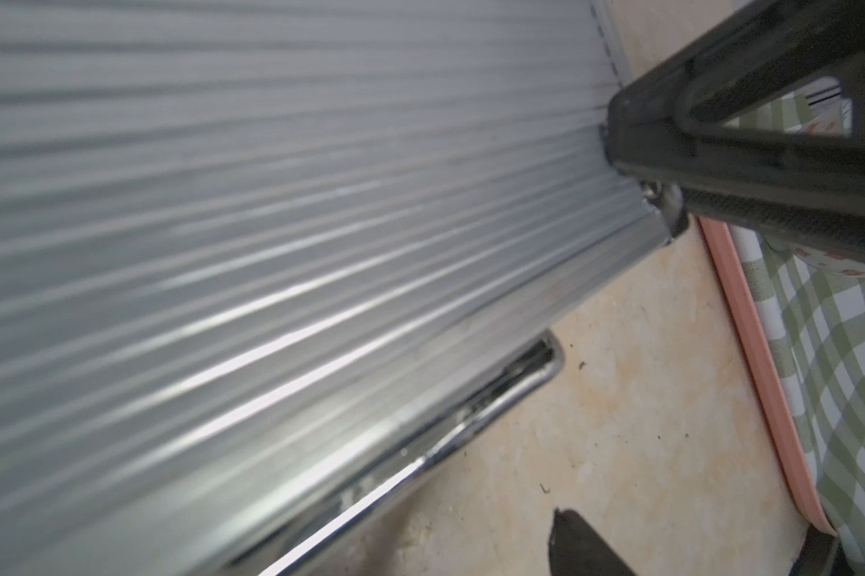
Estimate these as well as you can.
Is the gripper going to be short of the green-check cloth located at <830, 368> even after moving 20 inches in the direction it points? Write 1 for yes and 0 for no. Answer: 0
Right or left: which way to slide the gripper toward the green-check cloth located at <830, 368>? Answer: right
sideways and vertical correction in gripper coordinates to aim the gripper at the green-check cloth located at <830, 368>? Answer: right by 13.3 inches and down by 3.8 inches
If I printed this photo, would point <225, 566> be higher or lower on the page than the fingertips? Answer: lower
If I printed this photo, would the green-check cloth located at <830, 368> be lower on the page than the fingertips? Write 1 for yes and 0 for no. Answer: 0
